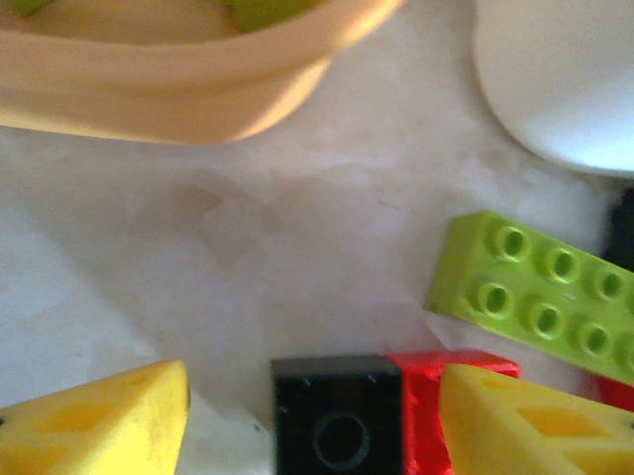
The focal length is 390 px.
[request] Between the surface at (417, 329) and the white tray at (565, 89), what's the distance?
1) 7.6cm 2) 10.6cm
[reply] 1
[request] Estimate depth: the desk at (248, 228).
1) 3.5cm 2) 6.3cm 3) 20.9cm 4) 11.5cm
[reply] 4
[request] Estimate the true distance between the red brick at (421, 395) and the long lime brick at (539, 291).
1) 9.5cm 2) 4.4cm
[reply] 2
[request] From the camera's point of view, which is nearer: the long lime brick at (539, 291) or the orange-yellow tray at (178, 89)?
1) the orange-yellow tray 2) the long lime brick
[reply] 1
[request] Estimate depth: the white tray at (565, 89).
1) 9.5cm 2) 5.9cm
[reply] 1
